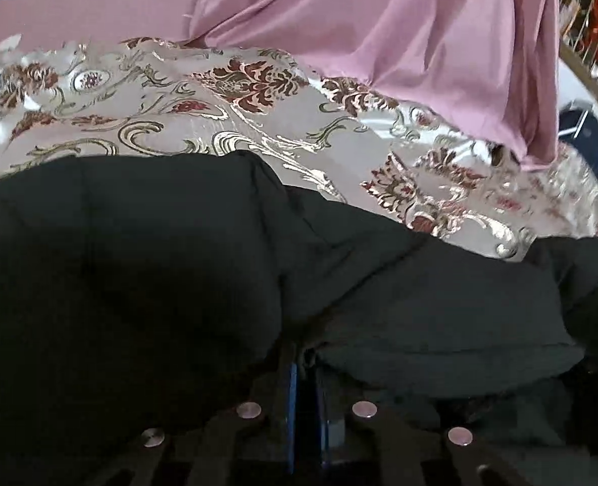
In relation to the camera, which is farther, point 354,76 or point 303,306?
point 354,76

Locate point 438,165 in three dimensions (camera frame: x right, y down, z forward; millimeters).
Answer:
(249, -143, 512)

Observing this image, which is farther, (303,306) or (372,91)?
(372,91)

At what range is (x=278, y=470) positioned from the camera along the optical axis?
5.8 cm

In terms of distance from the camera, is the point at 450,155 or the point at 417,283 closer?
the point at 417,283

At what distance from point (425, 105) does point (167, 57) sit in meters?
0.547

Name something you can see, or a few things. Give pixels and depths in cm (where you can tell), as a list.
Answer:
- black jacket [104, 283]
- shiny flowery bedspread [205, 120]: 24.3 cm

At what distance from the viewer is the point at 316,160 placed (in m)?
0.297

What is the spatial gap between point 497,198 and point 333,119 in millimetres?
230

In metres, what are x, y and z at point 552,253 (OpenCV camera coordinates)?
(0.233, 0.003, 0.218)

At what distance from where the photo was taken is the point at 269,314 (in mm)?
123

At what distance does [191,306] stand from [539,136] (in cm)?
108.3

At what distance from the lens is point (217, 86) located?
1.325ft

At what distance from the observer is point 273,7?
1.921ft

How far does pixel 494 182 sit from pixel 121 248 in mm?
626

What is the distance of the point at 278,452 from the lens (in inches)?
2.44

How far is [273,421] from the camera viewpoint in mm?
71

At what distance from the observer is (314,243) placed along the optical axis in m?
0.145
